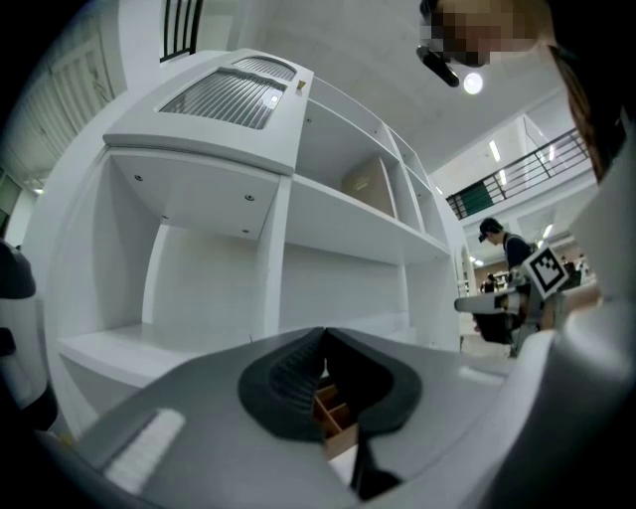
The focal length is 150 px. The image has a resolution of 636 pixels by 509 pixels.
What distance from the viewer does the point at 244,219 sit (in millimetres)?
269

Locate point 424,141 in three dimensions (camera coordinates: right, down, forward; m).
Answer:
(3.203, -3.470, 3.400)

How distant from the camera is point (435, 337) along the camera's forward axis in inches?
20.46

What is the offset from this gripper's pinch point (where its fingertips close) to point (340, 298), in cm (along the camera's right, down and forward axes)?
(5.9, 9.8, 38.3)

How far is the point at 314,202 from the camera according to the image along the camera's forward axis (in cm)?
25.1

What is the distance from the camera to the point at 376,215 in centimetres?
28.8

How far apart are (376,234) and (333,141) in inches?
13.37

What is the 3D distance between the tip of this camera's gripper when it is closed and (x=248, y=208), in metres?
0.224

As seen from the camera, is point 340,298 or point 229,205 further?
point 340,298

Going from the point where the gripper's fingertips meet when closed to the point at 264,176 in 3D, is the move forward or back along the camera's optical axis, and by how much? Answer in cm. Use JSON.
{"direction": "forward", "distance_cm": 6.7}

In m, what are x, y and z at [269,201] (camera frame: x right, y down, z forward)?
(-0.080, -0.083, 0.221)

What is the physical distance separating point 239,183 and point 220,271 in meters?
0.245

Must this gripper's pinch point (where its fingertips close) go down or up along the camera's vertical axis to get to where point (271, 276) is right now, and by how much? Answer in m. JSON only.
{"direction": "up", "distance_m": 0.030}

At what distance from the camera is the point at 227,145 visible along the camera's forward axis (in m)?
0.144

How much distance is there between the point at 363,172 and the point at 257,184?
451 millimetres

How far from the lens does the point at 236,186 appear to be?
0.601 feet

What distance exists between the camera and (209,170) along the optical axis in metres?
0.151

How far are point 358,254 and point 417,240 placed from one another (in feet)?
0.679

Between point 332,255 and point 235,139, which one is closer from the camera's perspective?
point 235,139

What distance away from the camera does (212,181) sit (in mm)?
169

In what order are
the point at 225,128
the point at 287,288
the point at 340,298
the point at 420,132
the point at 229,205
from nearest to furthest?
1. the point at 225,128
2. the point at 229,205
3. the point at 287,288
4. the point at 340,298
5. the point at 420,132

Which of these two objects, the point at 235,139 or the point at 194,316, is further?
the point at 194,316

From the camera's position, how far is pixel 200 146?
0.130 metres

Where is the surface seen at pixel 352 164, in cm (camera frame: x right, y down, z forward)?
(12.1, -34.3, 51.5)

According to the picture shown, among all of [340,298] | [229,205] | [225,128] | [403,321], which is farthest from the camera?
[403,321]

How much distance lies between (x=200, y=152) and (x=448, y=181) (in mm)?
5708

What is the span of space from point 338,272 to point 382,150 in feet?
1.527
